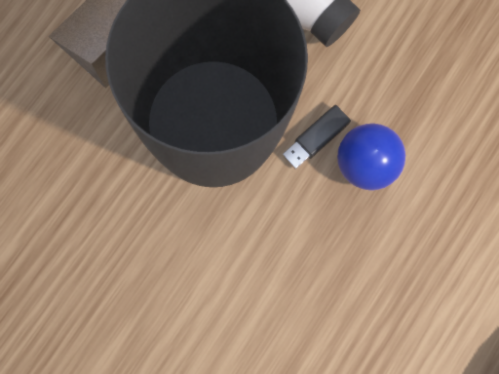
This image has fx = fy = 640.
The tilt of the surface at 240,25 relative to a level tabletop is 87 degrees.
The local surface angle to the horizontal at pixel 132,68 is 88 degrees.
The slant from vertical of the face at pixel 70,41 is 51 degrees.
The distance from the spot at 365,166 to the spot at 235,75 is 10 cm.
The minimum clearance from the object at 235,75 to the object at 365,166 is 4 cm.
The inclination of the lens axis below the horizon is 79 degrees.
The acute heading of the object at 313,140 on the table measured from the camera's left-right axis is 42 degrees.
